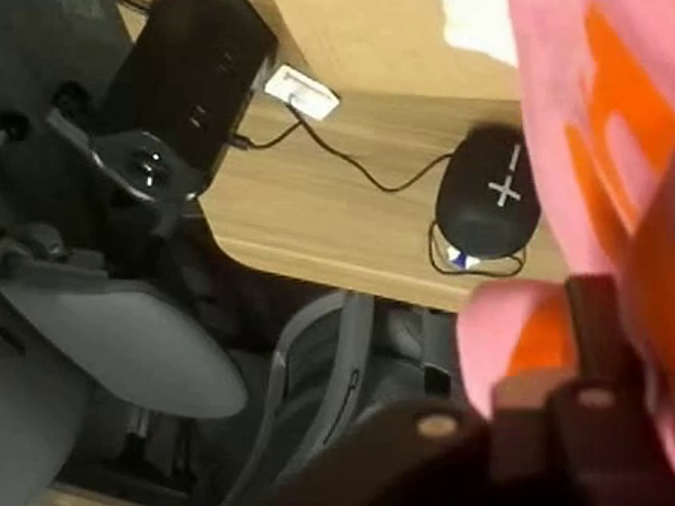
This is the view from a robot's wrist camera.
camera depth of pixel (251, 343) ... 3471 millimetres
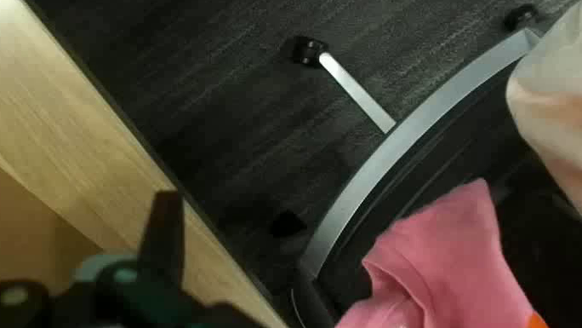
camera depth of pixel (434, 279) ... 305 millimetres
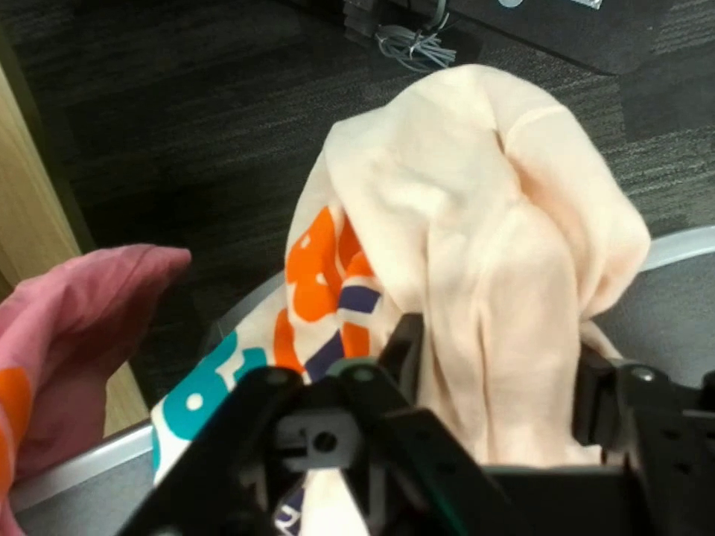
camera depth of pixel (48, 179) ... 509 millimetres
